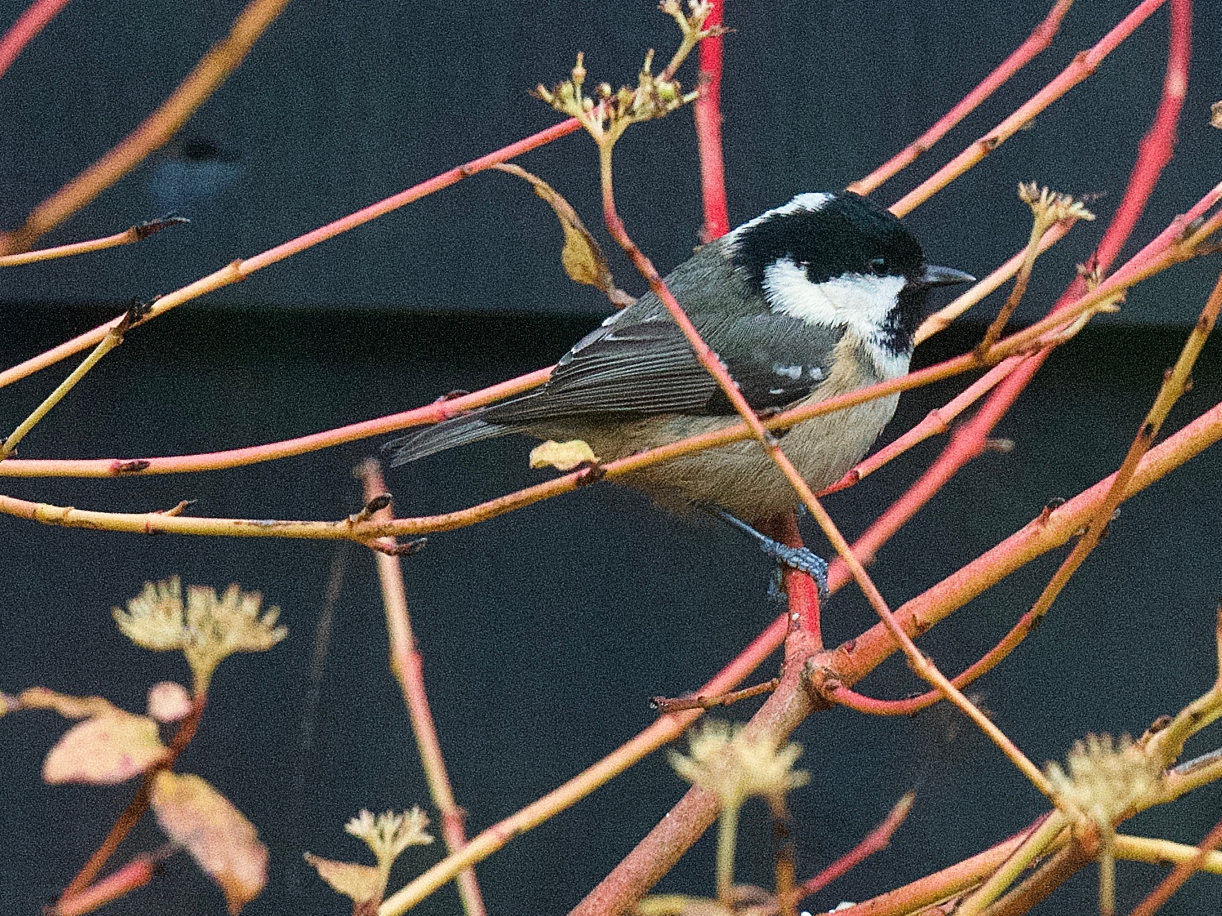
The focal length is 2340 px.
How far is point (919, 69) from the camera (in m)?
0.375
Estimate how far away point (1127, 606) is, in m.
0.386
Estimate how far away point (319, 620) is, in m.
0.377
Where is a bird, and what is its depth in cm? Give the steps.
Pixel: (771, 348)
Edge pixels: (395, 460), (960, 273)
Apparent size = √((960 − 395)² + (460 − 273)²) = 595 px
Actual size ≈ 10.3 cm
Distance = focal length × actual size / apparent size = 2340 × 10.3 / 595 = 40.5 cm
